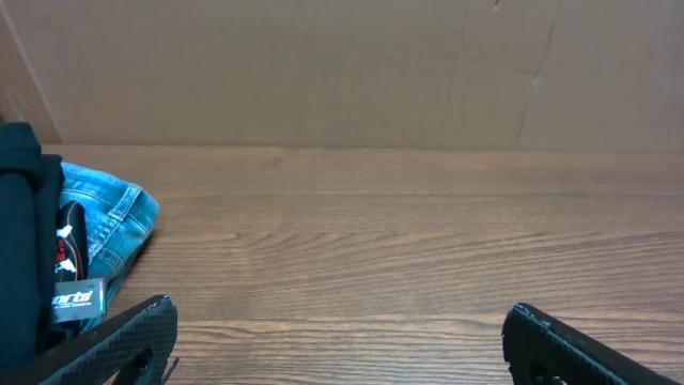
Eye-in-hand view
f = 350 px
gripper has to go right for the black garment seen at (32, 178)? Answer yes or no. No
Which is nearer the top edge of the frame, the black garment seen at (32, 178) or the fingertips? The black garment seen at (32, 178)
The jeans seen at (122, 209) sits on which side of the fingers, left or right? Left
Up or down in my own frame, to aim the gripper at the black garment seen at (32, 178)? Down
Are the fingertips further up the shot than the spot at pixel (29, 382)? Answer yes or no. Yes
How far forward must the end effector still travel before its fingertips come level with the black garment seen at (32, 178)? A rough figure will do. ~16 centimeters
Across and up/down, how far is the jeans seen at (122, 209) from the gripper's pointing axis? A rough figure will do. 21 centimeters to the left, then 8 centimeters down
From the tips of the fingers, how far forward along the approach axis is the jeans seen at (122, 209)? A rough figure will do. ~21 centimeters
